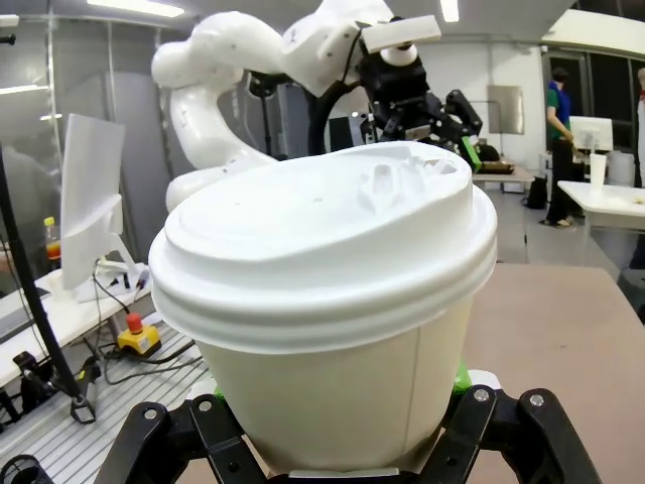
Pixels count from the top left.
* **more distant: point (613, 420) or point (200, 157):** Point (200, 157).
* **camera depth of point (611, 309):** 19.6 inches.
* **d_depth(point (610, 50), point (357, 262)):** 148.2 inches.
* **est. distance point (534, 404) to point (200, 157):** 27.9 inches.
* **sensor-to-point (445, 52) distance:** 206.1 inches.
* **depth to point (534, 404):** 3.3 inches.
